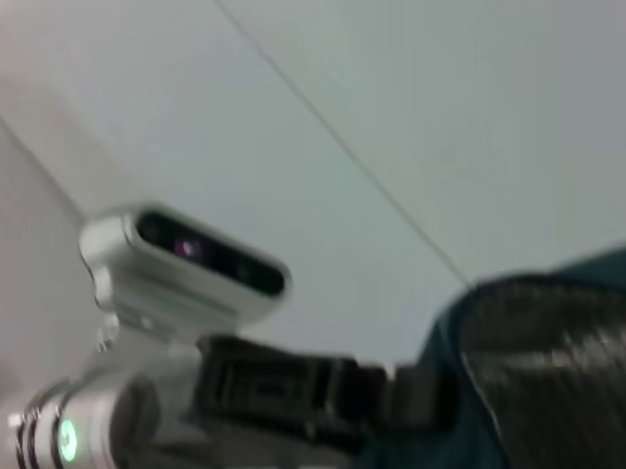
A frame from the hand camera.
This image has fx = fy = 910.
How far does the spot at [249, 203] lie from the point of view of this shot, in centimetres? Roughly is fine. Leave out the unit.
Answer: 84
How far does the spot at [265, 66] lie from the point of view of this shot, in centimetres? Roughly is fine. Leave out the unit.
Answer: 68
Under 60 centimeters from the camera, the spot at [30, 459]? (Y/N)
Answer: Y
